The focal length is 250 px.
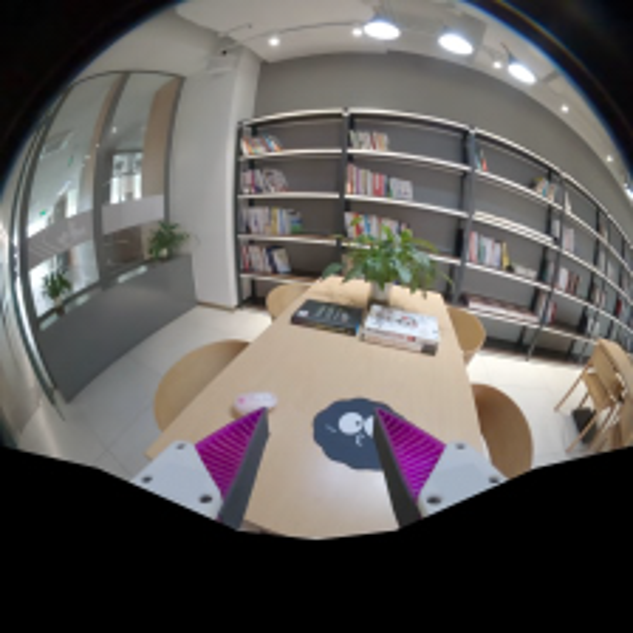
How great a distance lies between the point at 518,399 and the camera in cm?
145.4

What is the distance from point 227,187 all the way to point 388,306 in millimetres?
2006

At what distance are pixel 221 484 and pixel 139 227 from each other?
303.2 centimetres

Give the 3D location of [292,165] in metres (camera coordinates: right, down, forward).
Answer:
(-0.251, -1.537, 2.185)

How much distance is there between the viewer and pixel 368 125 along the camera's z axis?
1771mm

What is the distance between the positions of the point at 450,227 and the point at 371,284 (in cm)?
160.1

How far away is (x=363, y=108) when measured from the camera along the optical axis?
1.511m

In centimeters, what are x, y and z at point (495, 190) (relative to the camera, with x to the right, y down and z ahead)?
(169.4, -118.4, 162.8)

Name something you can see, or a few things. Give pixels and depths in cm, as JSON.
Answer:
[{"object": "light wooden table", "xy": [306, 368], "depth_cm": 68.7}, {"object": "potted plant", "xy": [388, 261], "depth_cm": 89.0}]

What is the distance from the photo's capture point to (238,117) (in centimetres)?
183.4

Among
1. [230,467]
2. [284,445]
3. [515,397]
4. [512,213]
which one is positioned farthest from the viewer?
[512,213]

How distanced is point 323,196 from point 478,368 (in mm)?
2105

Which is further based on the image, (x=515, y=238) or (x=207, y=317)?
(x=207, y=317)

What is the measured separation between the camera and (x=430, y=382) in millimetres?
639

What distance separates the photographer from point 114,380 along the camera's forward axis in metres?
1.539

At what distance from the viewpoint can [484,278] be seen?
207.7 centimetres

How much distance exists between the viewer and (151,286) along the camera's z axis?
2.122 meters

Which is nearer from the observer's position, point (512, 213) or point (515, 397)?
point (515, 397)
